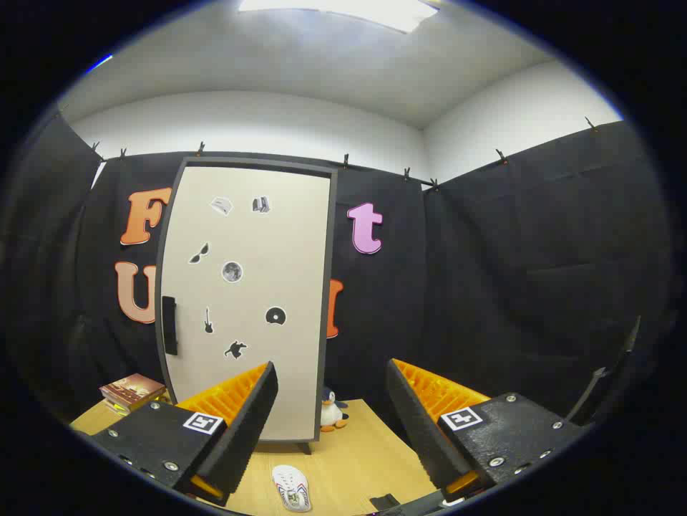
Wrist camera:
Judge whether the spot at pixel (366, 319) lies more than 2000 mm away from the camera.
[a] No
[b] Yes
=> a
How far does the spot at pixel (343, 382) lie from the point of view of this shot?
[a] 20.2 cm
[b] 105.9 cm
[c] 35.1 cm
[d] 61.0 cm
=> b
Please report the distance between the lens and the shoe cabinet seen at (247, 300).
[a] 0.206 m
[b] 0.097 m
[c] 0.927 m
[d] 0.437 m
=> d
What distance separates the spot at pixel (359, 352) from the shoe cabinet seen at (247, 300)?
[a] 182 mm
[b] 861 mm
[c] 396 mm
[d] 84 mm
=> b
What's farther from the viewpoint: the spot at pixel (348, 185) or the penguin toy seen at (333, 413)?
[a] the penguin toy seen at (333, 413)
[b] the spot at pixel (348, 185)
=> b
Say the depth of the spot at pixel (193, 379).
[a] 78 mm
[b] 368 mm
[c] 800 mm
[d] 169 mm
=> b
